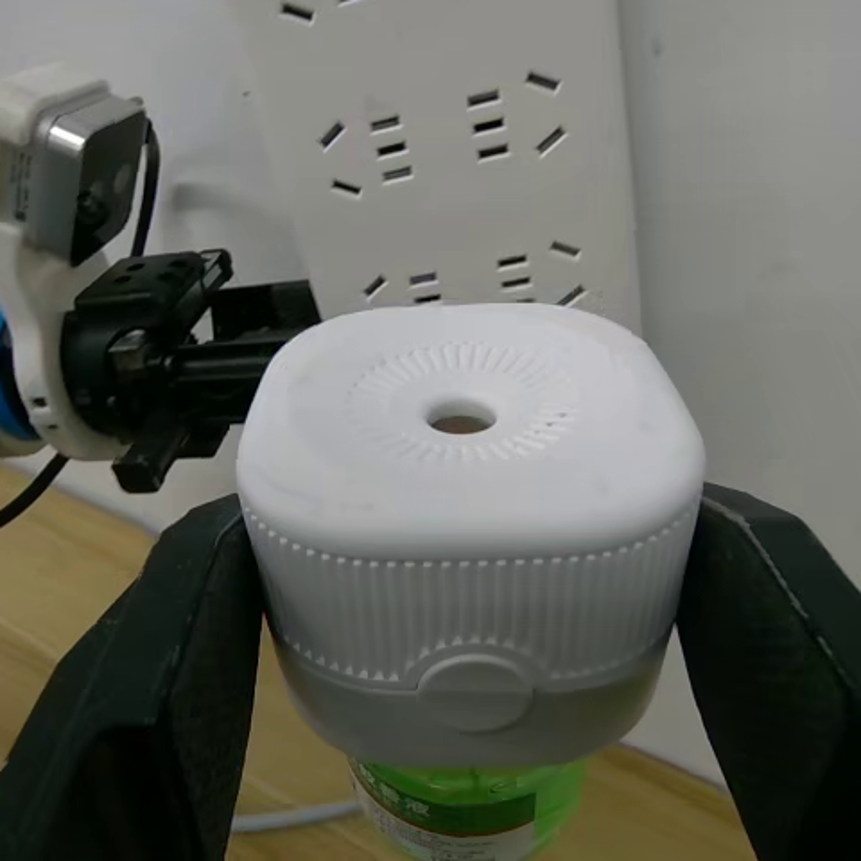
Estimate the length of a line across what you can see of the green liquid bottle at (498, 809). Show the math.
True span ≈ 3.4 cm
Edge pixels: (363, 809), (573, 809)
Span in the image = 573 - 363 = 210 px
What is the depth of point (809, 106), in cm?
17.5
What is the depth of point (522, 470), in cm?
7.7
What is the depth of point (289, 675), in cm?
9.0
